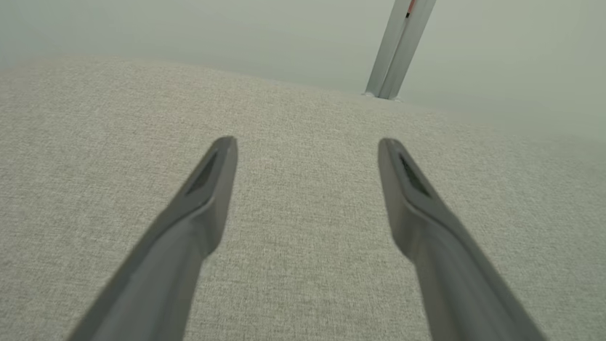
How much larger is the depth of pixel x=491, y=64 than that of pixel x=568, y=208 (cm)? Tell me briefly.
40.6 centimetres more distance.
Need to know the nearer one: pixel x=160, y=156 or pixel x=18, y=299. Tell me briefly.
Should be pixel x=18, y=299.
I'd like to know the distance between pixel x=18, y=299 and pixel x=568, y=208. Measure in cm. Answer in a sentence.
It's about 42.0 centimetres.
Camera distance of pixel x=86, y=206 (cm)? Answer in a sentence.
Pixel x=86, y=206 sits about 22.9 centimetres away.
